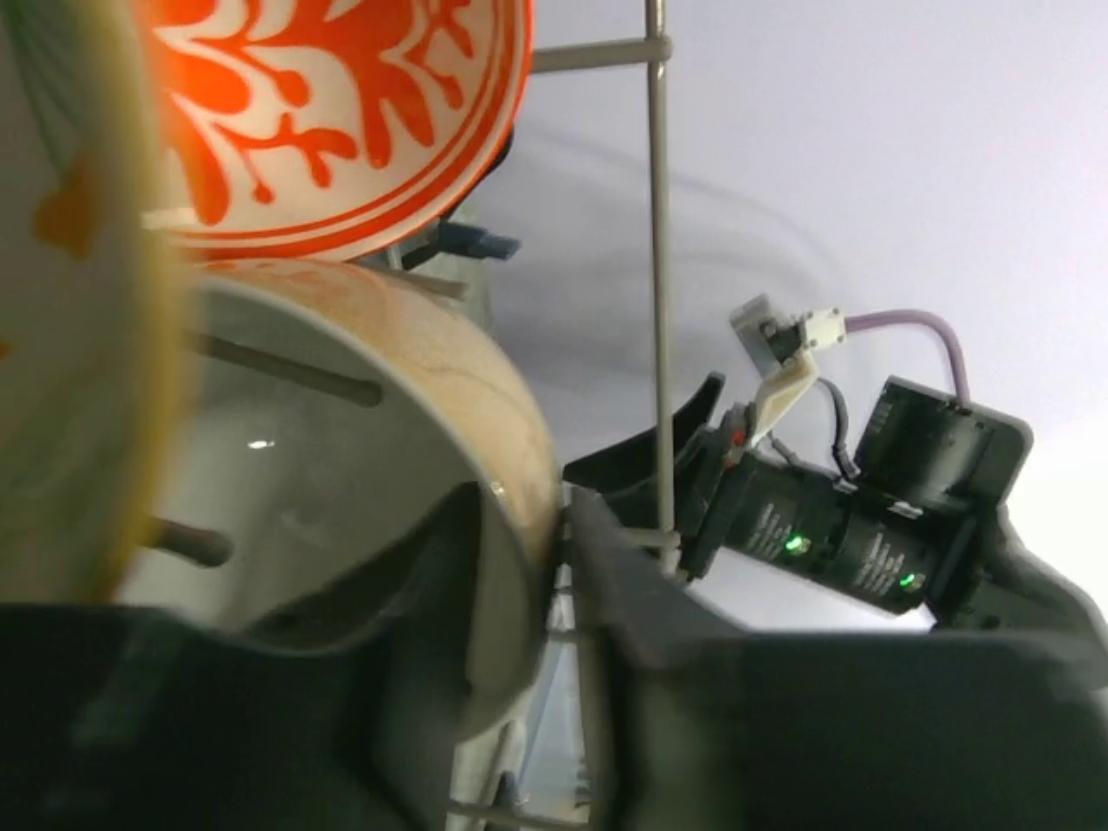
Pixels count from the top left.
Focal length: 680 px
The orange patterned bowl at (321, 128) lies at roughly 147 mm from the camera.
